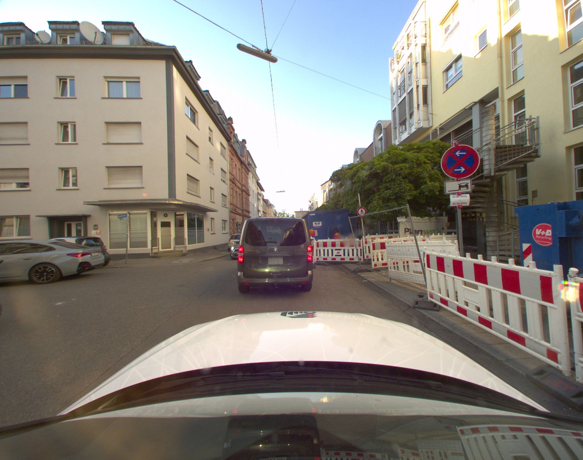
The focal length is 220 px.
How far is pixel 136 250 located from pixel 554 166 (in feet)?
66.2

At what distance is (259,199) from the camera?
5255cm

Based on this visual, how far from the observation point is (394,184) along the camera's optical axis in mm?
8623

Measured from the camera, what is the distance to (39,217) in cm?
1248

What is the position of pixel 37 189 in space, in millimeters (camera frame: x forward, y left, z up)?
(13080, 15463, 2303)

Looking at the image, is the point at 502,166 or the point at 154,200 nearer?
the point at 502,166

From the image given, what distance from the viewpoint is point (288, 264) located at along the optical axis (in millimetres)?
5112

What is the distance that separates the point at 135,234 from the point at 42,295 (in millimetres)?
8193

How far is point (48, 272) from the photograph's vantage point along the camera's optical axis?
7214mm

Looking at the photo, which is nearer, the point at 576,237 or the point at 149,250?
the point at 576,237

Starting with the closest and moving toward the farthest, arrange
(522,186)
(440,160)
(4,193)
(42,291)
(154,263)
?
(440,160) < (42,291) < (522,186) < (154,263) < (4,193)

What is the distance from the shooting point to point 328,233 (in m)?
11.2

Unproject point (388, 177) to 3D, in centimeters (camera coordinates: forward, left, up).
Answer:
(870, -372, 202)

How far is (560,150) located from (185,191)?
18508 mm

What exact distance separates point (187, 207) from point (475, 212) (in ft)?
53.5

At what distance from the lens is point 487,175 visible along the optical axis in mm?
7357

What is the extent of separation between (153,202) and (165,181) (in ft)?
5.47

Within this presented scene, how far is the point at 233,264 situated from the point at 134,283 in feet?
13.1

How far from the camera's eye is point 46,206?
43.1 feet

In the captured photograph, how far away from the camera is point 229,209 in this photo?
1011 inches

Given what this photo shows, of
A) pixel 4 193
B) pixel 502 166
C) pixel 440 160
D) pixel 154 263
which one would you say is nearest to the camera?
pixel 440 160

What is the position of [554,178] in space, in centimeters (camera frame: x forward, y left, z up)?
(797, -946, 182)

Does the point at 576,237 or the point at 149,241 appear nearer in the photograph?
the point at 576,237
